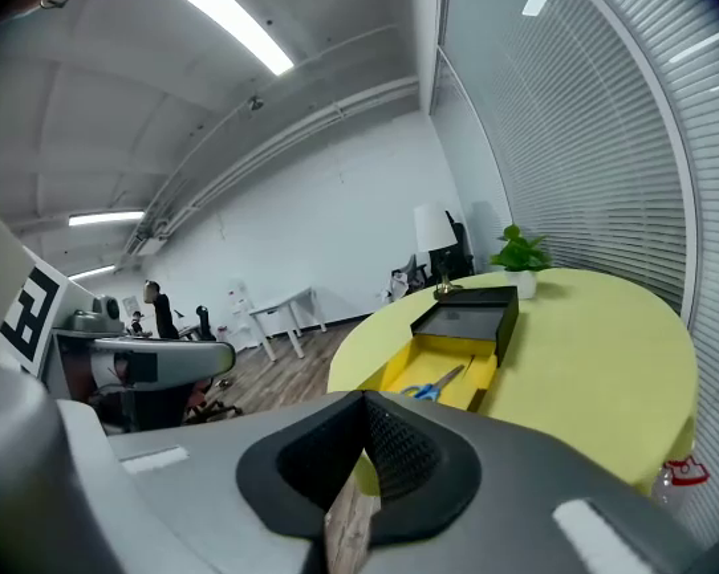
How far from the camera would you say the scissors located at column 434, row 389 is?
1.1 feet
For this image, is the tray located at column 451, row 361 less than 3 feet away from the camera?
yep
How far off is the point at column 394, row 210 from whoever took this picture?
8.2 feet
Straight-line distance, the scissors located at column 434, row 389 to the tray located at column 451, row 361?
0.3 feet
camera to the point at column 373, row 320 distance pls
2.7 feet
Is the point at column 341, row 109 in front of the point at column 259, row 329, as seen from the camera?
yep
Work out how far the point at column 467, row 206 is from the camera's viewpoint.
6.2 feet
